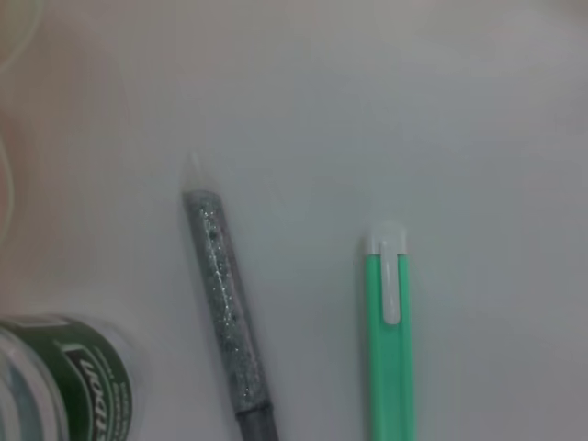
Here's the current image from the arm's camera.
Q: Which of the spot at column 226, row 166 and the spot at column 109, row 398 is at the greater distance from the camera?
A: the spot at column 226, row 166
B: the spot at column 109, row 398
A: A
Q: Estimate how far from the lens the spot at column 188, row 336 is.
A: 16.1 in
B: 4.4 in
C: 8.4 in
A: C
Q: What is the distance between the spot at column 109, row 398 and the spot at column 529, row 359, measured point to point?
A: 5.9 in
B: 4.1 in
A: A
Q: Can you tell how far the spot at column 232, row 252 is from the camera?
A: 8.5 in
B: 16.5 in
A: A
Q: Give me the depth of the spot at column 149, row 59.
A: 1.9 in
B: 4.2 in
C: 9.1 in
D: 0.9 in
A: C
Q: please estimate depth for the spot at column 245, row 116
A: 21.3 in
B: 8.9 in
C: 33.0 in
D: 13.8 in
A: B
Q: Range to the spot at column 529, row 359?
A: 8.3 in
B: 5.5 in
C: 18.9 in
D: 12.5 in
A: A
